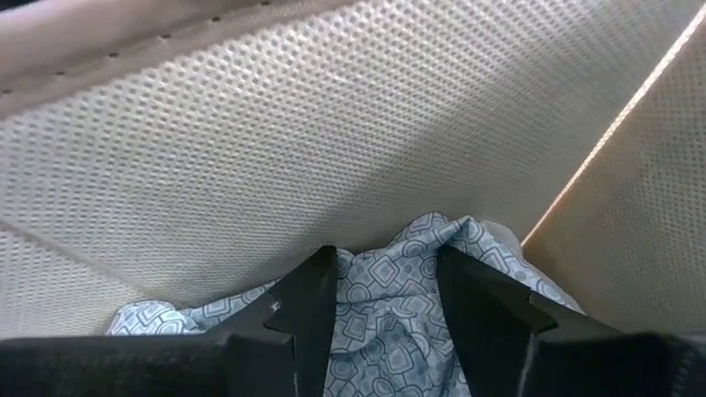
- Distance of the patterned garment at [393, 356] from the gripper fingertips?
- Around 3.0 cm.
